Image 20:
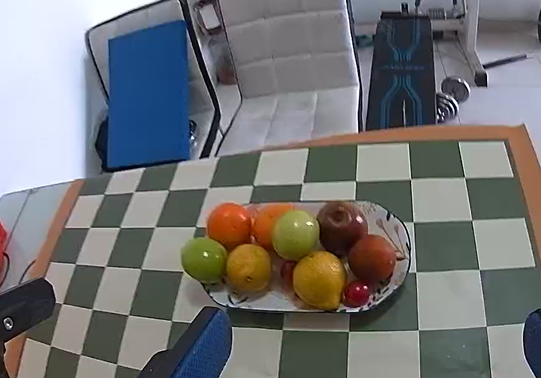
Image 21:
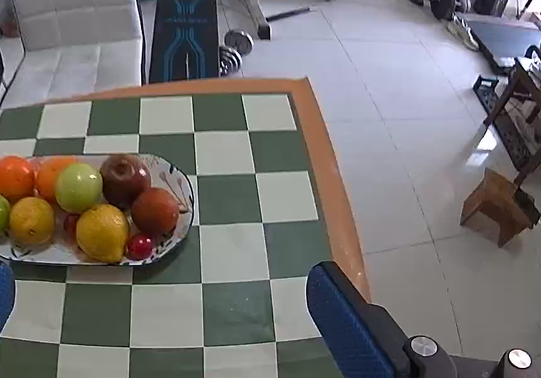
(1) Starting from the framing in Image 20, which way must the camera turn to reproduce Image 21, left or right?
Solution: Right.
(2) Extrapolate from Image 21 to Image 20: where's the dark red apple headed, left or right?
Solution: Right.
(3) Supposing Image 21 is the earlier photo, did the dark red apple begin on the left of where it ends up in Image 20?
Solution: Yes.
